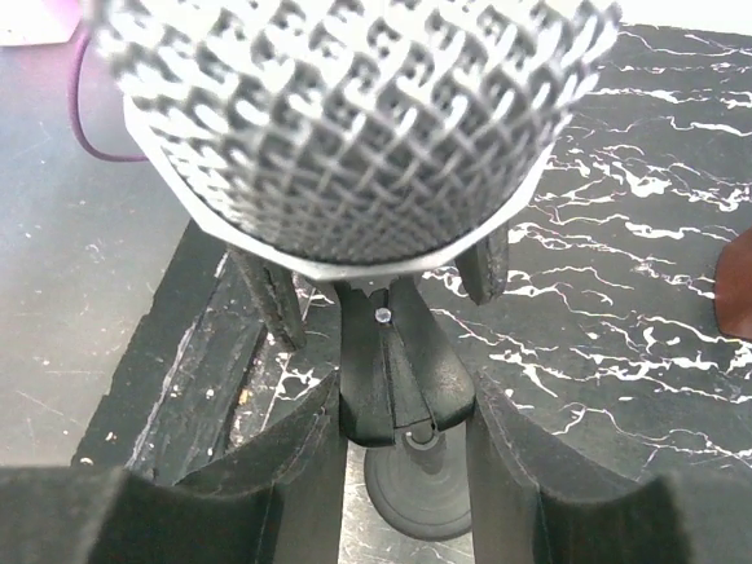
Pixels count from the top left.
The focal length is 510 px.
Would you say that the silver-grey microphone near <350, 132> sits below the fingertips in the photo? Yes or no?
No

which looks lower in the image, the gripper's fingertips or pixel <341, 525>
Pixel <341, 525>

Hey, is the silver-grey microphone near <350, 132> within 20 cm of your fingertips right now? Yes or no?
Yes

